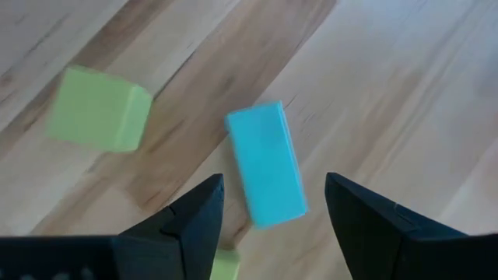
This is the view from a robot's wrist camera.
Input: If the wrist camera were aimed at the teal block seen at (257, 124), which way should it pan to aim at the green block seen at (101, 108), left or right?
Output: left
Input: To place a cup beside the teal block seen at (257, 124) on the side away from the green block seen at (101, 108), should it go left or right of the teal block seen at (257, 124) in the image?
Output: right
